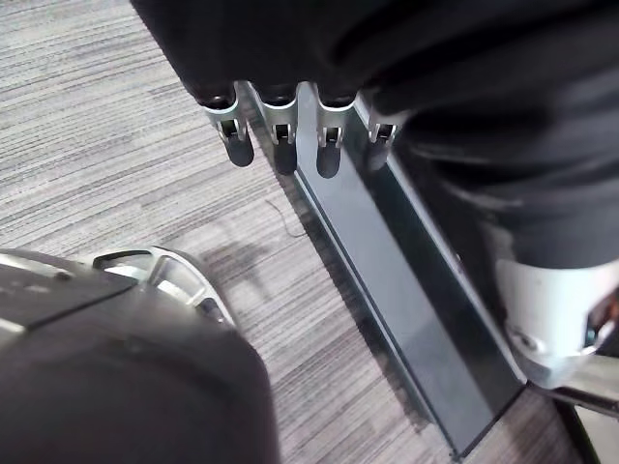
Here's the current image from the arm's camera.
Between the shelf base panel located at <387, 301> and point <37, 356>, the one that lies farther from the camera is the shelf base panel located at <387, 301>.
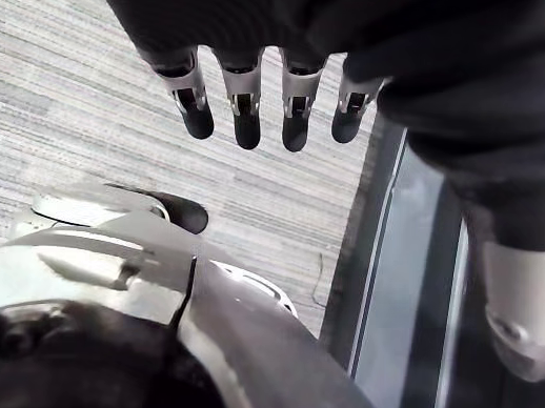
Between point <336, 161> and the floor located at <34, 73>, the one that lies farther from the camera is point <336, 161>.
